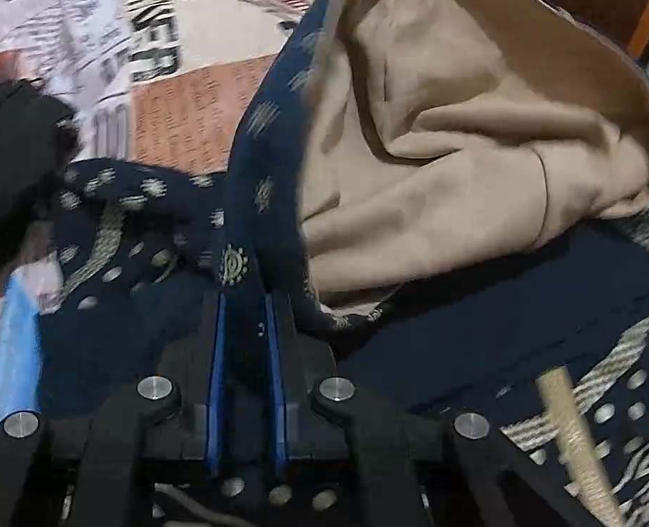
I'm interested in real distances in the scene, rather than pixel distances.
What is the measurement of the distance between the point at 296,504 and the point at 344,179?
13.5 centimetres

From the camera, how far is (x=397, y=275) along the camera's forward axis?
163 millimetres

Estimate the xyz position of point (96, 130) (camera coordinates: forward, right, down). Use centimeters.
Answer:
(27.0, -16.2, -9.3)

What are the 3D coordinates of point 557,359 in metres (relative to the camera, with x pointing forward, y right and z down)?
(0.184, 0.111, 0.049)

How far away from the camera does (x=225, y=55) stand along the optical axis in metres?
0.29

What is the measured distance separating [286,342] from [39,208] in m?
0.22

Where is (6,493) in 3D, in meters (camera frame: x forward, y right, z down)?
(0.049, -0.047, 0.040)

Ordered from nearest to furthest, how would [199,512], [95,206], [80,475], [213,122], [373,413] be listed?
[80,475] < [373,413] < [199,512] < [95,206] < [213,122]

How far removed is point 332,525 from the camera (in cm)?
15.7

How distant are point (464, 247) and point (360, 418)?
103 mm

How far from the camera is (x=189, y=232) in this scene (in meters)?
0.21

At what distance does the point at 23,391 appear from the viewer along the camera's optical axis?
0.609 ft

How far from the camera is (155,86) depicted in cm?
28.4

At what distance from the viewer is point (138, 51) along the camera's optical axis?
28.7 centimetres

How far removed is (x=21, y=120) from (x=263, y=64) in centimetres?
18.0

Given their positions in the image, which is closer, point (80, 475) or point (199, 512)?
point (80, 475)

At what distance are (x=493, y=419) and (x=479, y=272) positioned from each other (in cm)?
6.8

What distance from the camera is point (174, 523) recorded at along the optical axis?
0.15 m

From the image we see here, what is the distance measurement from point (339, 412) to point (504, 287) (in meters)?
0.14

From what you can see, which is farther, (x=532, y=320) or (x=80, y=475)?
(x=532, y=320)

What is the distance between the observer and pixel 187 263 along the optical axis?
0.690ft

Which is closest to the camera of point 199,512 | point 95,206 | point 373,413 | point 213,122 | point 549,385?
point 373,413

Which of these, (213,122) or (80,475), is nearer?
(80,475)
